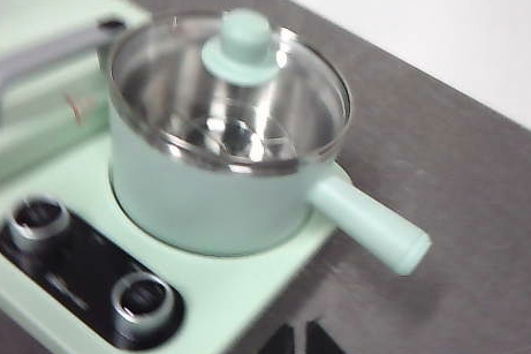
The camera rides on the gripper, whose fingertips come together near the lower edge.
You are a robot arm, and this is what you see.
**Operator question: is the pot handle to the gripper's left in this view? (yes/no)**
no

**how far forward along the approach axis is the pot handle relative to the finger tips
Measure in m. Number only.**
0.195

